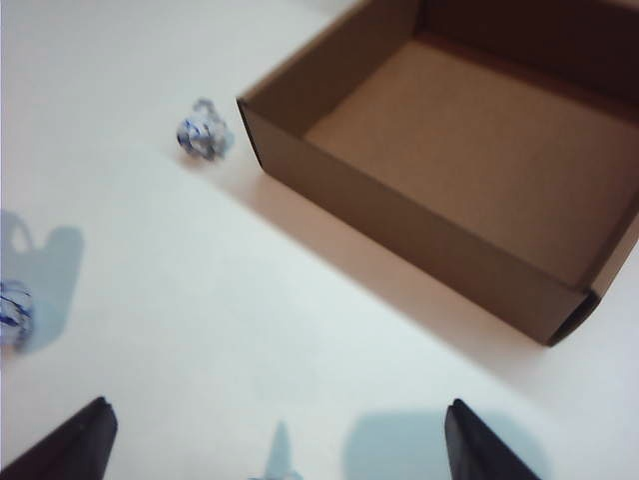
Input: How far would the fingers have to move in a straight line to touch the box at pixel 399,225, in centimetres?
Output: 14.9
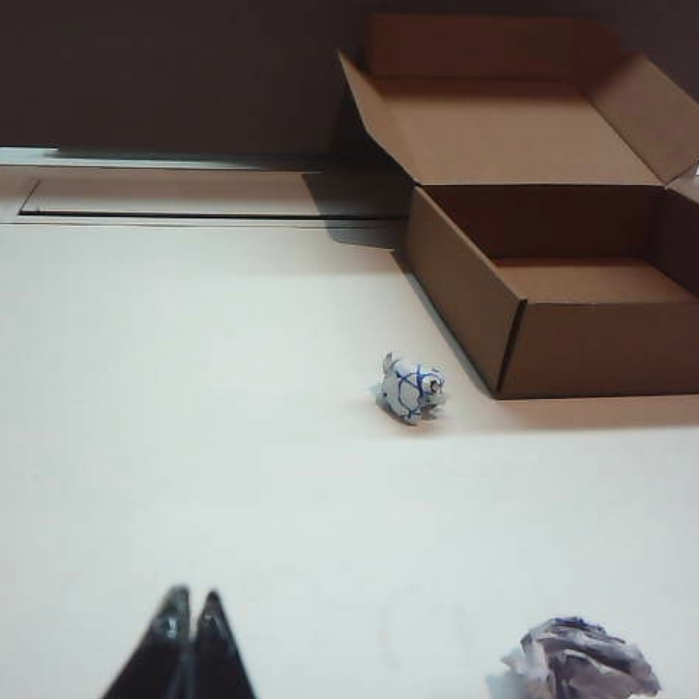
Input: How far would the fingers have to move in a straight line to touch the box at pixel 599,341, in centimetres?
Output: 33.1
